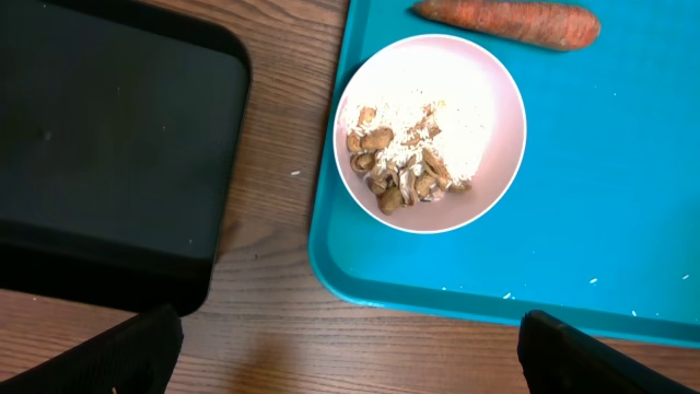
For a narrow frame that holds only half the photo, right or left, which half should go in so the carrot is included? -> right
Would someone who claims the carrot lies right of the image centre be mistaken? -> no
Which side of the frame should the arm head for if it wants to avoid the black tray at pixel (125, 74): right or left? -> right
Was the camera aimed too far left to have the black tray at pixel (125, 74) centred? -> no
